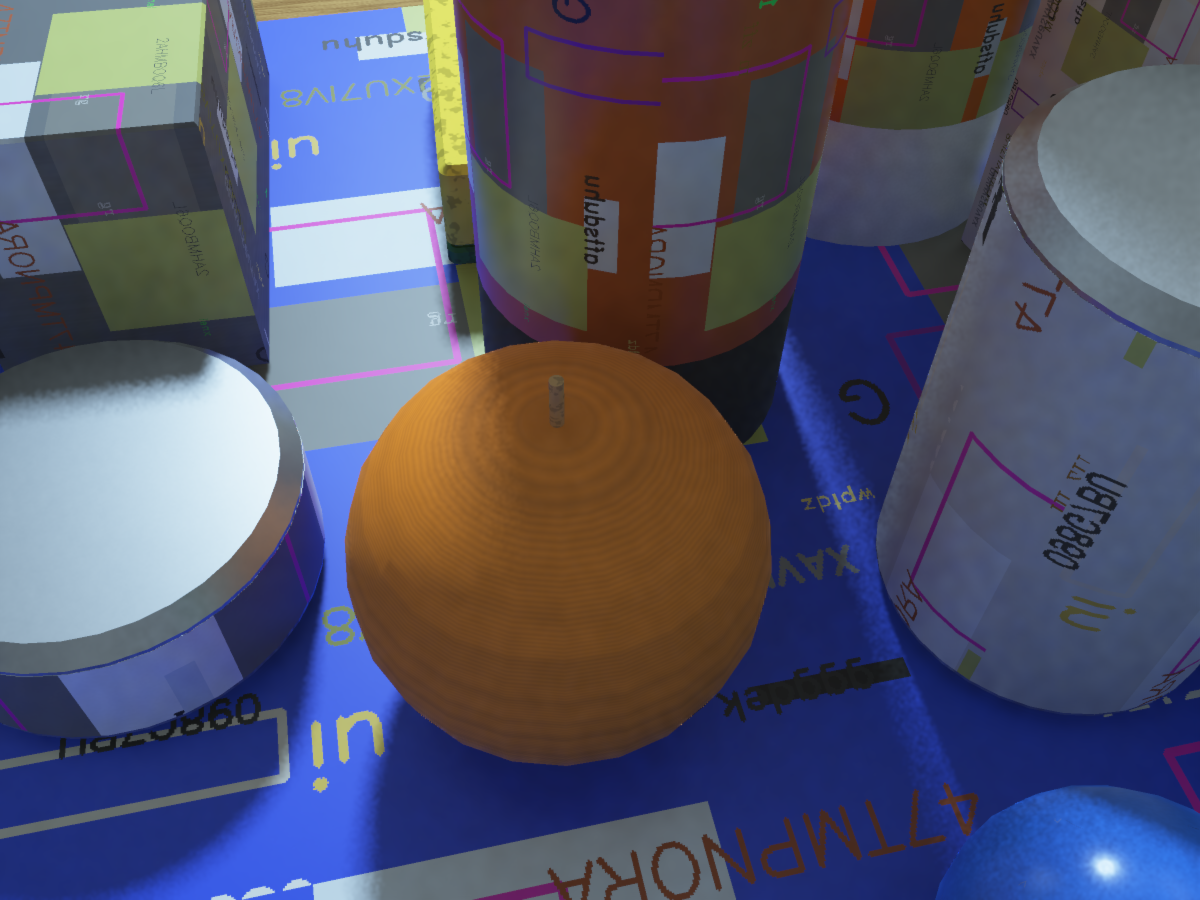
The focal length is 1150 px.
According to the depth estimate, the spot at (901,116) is 29.9 centimetres from the camera.
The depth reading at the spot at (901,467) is 24.2 centimetres.
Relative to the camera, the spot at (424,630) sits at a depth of 18.8 centimetres.
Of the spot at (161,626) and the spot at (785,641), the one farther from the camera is the spot at (785,641).
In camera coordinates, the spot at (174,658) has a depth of 21.8 centimetres.
